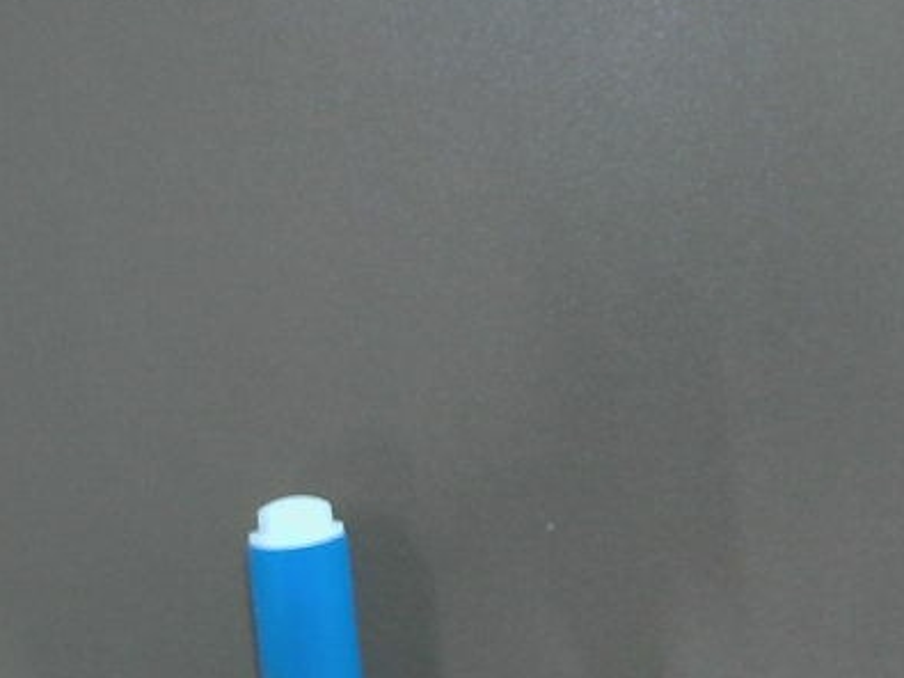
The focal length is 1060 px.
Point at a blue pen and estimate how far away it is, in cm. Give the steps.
Pixel: (310, 663)
Opposite edges: (259, 650), (355, 640)
Size in the image = sqrt((355 - 259)**2 + (650 - 640)**2) = 97 px
True size ~ 1.4 cm
Distance from the camera = focal length * true size / size in the image = 1060 * 1.4 / 97 = 15.3 cm
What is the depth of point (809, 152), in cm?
17.8
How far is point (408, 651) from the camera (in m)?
0.174
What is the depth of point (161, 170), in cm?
18.7
